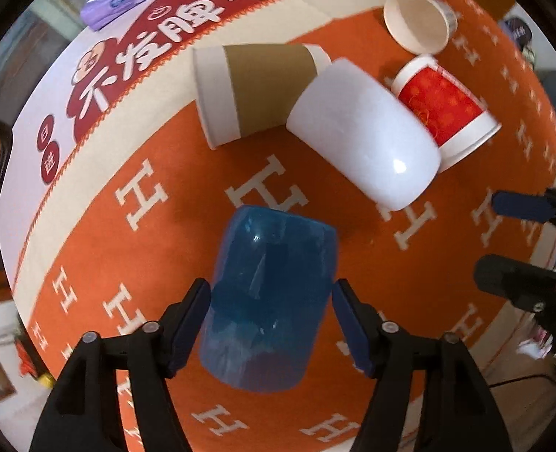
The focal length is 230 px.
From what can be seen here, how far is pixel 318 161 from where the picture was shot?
0.544 ft

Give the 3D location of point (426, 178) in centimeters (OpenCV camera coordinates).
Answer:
(9.1, -2.8, 11.6)

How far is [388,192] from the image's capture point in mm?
125

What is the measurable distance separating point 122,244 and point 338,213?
187mm

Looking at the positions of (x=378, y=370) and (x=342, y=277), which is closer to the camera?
(x=378, y=370)

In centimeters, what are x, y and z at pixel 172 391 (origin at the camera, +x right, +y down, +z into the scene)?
(-10.9, 17.4, 17.2)

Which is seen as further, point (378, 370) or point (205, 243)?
point (205, 243)

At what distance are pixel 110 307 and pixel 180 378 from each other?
10.0 centimetres

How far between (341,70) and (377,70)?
95 millimetres

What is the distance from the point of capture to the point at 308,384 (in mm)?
168

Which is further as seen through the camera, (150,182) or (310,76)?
(150,182)

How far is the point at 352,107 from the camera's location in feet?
0.365

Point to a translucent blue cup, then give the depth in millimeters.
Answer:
[270,302], 114 millimeters

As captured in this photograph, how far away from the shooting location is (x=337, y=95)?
0.110 meters

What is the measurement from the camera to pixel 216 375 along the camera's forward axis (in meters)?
0.113

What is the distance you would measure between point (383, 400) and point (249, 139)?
0.177 m

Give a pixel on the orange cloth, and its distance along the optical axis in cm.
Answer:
(159, 247), 17.0 cm

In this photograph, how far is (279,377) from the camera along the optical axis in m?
0.115

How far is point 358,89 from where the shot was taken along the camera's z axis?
110 mm
